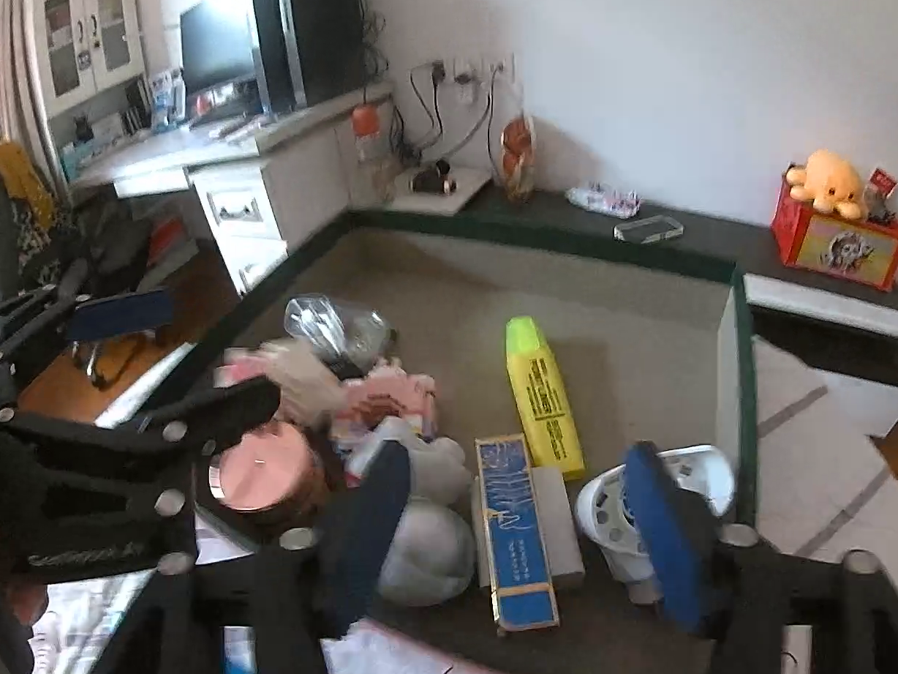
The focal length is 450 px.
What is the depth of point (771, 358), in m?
0.26
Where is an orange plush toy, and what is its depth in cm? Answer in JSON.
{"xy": [830, 184], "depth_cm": 75.4}
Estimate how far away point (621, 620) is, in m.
0.14
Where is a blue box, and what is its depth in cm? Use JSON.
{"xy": [521, 584], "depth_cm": 13.0}
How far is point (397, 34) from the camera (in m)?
1.02
